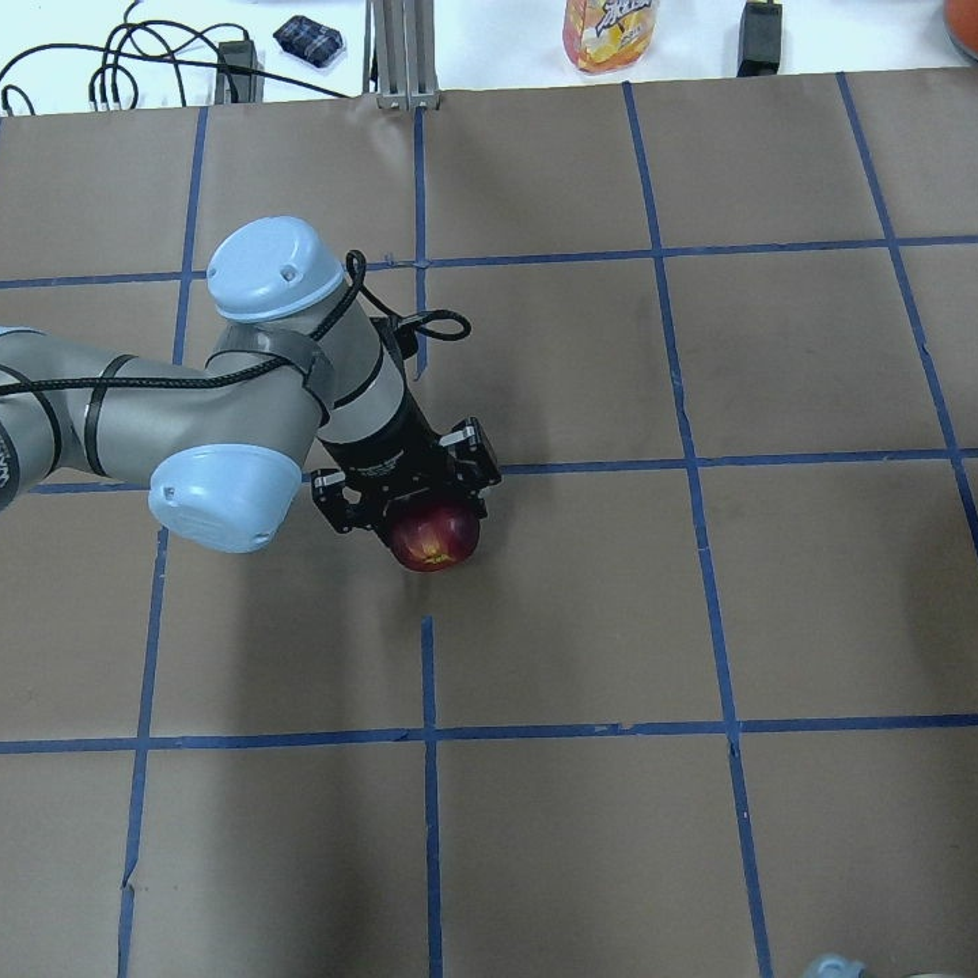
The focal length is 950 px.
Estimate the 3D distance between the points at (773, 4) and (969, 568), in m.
0.79
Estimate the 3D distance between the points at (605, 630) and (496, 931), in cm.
25.3
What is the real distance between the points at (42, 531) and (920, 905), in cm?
79.1
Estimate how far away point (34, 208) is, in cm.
104.3
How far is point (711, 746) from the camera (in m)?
0.77
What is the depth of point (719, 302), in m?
0.94
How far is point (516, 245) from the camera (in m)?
0.99
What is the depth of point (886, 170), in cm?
99.5
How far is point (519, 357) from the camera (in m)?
0.93
